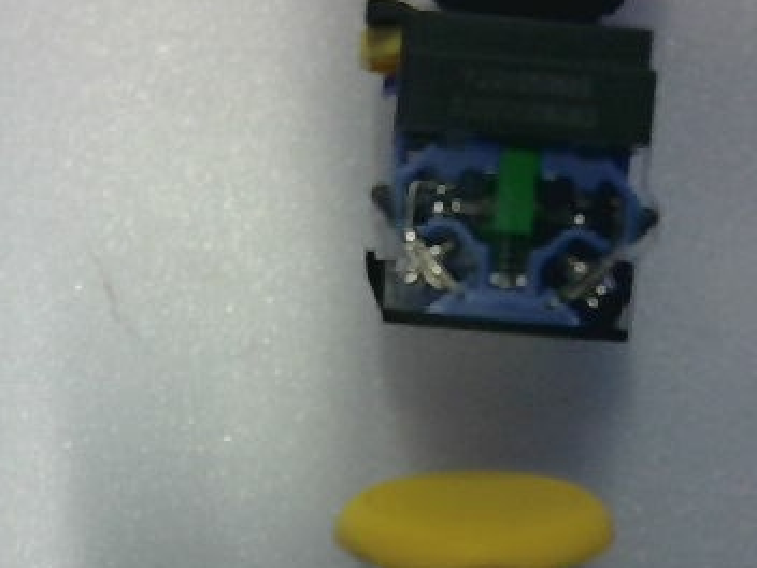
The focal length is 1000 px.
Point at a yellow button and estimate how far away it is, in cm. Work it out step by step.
Pixel: (446, 523)
Edge pixels: (338, 524), (609, 524)
Apparent size = 609 - 338 = 271 px
True size ≈ 4.1 cm
Depth = focal length × true size / apparent size = 1000 × 4.1 / 271 = 15.1 cm
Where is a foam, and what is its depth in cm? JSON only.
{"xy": [168, 384], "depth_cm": 15.7}
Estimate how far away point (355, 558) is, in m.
0.16
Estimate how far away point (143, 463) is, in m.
0.16
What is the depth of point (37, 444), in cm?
15.7
